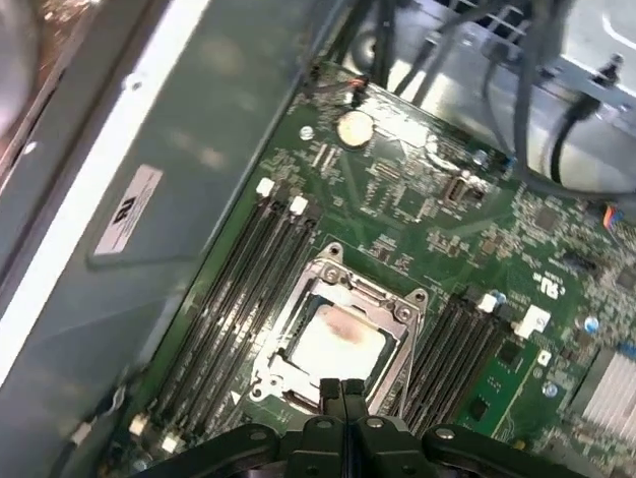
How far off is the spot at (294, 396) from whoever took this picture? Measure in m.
Somewhere near 0.23 m.
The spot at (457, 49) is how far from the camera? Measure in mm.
247 mm.
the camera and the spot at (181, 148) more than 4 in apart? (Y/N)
Y
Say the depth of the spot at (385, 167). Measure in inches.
9 in.
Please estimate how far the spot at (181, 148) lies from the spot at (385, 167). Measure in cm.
It comes to 13 cm.
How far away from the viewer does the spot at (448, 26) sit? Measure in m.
That's 0.24 m.
